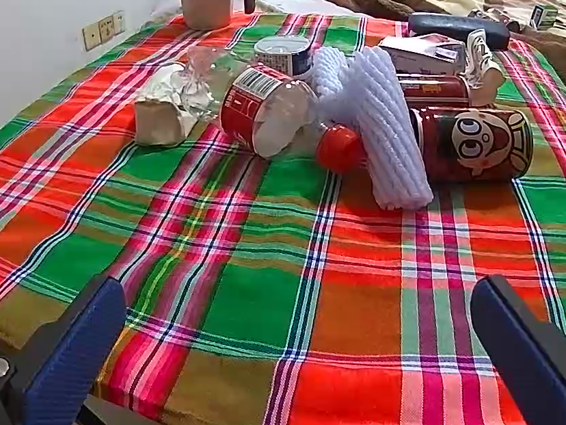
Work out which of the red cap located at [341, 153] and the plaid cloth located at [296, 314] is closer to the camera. The plaid cloth.
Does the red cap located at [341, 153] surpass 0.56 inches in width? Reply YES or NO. YES.
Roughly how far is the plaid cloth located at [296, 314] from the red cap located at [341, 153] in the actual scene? ~4.3 inches.
